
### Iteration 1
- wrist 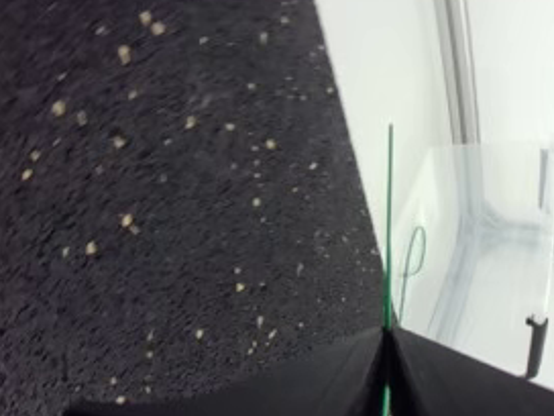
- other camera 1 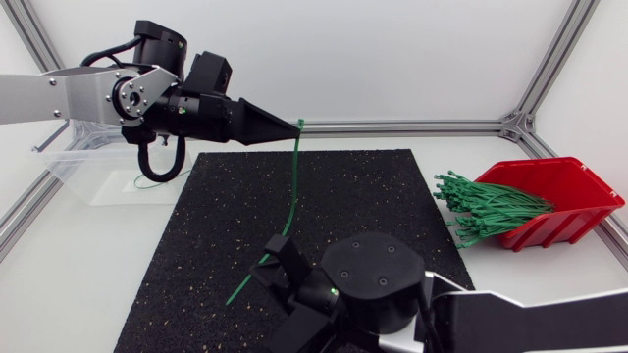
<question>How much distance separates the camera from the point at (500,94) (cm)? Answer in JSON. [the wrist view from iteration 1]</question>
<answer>{"value_cm": 66.0}</answer>

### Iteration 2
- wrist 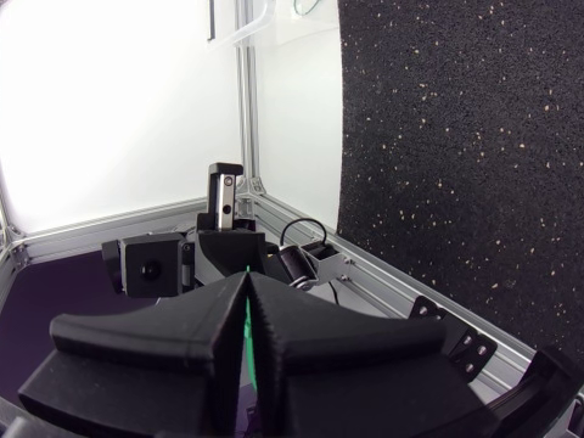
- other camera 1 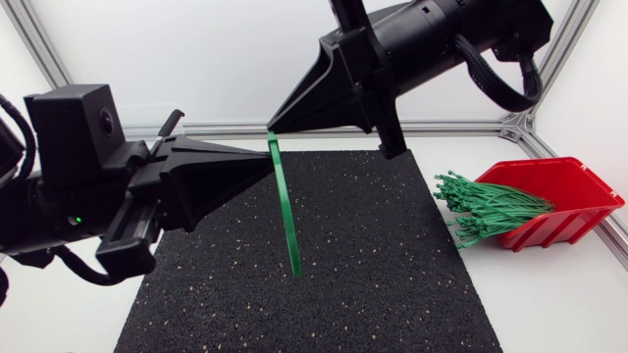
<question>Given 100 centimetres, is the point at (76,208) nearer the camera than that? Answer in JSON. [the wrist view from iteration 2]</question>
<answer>{"value": true}</answer>
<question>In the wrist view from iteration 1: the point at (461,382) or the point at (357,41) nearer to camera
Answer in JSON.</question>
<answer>{"value": "point at (461,382)"}</answer>

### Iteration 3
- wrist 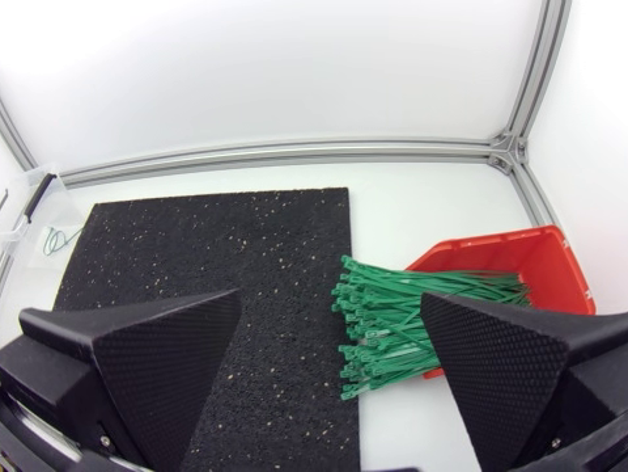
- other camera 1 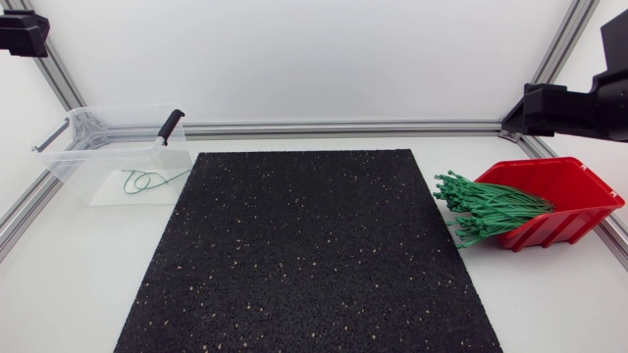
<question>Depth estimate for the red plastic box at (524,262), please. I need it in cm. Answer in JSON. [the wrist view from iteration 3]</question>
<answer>{"value_cm": 36.5}</answer>
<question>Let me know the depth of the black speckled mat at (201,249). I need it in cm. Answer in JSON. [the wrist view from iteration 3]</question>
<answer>{"value_cm": 47.7}</answer>
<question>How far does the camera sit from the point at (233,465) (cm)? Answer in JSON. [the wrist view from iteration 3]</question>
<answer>{"value_cm": 28.4}</answer>
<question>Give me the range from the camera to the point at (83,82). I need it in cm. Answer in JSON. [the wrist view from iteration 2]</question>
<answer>{"value_cm": 47.2}</answer>
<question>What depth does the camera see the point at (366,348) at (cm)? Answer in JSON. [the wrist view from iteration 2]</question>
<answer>{"value_cm": 4.2}</answer>
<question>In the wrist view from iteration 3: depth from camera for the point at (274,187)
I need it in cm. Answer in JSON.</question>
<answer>{"value_cm": 56.0}</answer>
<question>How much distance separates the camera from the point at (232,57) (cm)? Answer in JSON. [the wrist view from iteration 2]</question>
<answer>{"value_cm": 67.6}</answer>
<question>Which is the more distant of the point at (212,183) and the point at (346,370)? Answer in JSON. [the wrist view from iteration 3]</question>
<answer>{"value": "point at (212,183)"}</answer>
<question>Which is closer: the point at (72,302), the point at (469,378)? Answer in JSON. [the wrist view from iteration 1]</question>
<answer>{"value": "point at (469,378)"}</answer>
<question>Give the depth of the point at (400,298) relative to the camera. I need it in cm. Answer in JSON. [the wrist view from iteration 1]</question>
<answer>{"value_cm": 53.0}</answer>
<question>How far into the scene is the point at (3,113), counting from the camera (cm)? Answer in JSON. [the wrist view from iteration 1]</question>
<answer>{"value_cm": 14.2}</answer>
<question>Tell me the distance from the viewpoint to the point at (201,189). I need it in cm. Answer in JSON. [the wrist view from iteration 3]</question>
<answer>{"value_cm": 57.6}</answer>
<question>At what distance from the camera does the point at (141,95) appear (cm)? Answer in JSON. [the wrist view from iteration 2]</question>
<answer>{"value_cm": 57.6}</answer>
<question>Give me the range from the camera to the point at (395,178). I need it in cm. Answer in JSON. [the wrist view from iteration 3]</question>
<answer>{"value_cm": 54.6}</answer>
